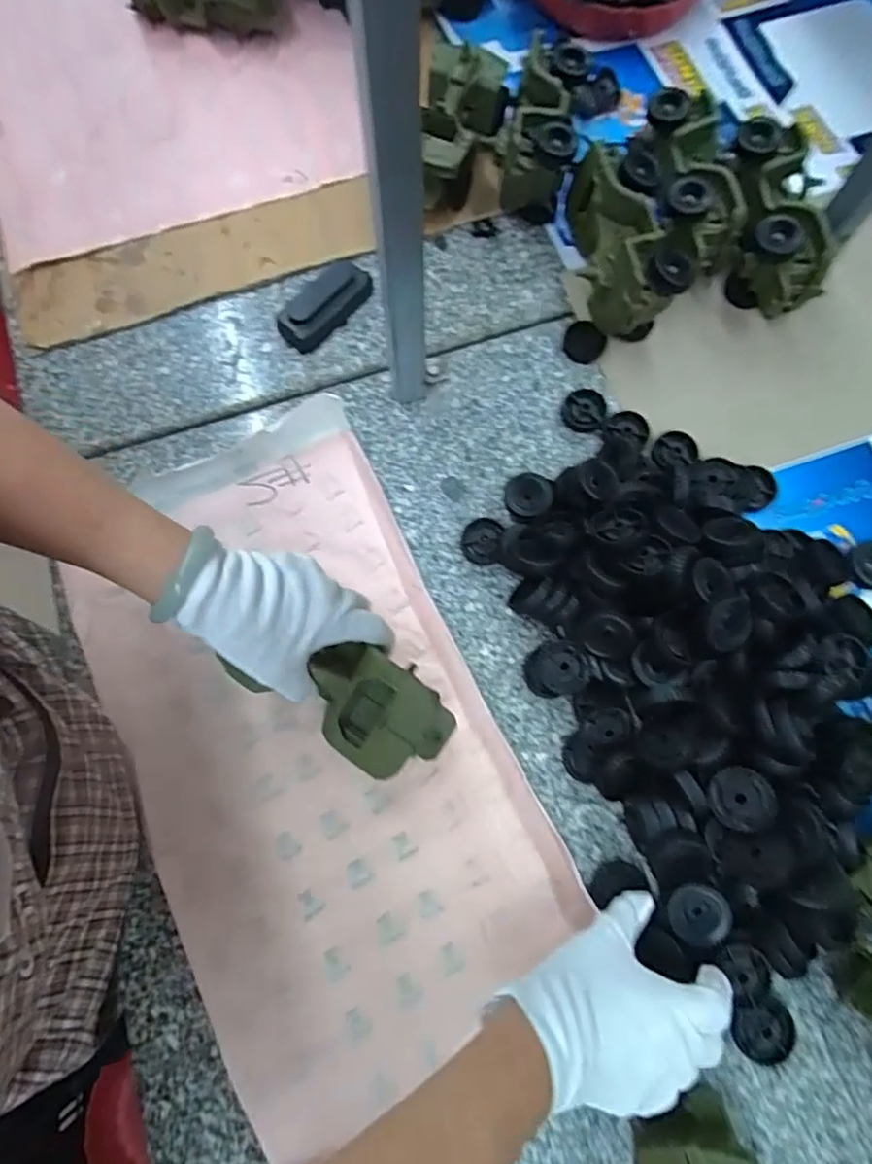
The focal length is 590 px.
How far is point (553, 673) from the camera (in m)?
0.49
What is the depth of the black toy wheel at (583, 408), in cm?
57.4
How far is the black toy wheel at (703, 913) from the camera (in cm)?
42.0
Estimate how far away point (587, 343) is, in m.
0.59
